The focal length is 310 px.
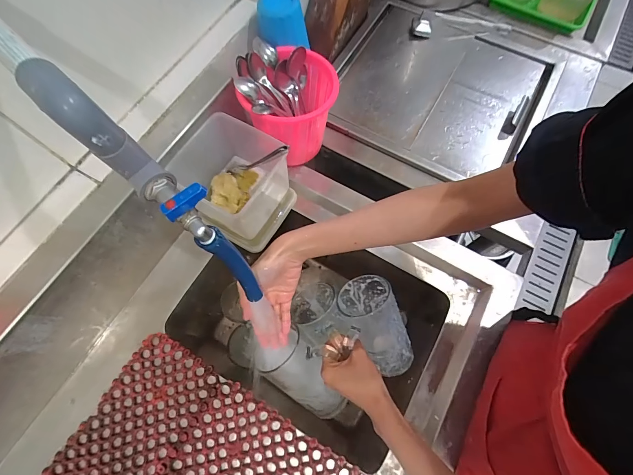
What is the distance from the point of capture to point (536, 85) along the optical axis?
656 millimetres

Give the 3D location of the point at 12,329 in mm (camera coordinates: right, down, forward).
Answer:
(-354, 108, 362)

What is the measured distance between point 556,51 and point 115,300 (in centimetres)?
100.8

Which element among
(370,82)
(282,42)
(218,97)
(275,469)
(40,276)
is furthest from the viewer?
(370,82)

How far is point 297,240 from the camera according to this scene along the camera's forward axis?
0.387 meters

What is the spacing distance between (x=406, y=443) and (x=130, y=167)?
1.283 ft

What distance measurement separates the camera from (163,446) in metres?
0.452

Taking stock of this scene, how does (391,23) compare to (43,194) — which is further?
(391,23)

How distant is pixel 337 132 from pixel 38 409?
2.194 feet

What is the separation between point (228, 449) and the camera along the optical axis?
452 millimetres

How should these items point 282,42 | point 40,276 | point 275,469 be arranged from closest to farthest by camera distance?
point 40,276 < point 275,469 < point 282,42

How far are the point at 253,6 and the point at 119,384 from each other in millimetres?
667

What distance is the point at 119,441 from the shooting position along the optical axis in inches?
17.97

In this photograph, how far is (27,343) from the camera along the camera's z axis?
0.385m

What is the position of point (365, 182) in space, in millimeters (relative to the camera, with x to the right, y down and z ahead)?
(103, -116, 657)

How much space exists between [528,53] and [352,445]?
0.942m

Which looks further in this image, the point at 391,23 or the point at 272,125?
the point at 391,23

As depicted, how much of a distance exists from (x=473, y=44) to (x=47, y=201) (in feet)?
2.838

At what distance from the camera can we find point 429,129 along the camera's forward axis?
0.626 m

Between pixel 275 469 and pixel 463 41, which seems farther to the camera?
pixel 463 41

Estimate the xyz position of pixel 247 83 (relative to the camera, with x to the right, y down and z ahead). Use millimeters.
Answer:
(-105, -233, 470)

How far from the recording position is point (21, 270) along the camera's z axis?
1.246ft

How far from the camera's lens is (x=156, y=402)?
0.473m
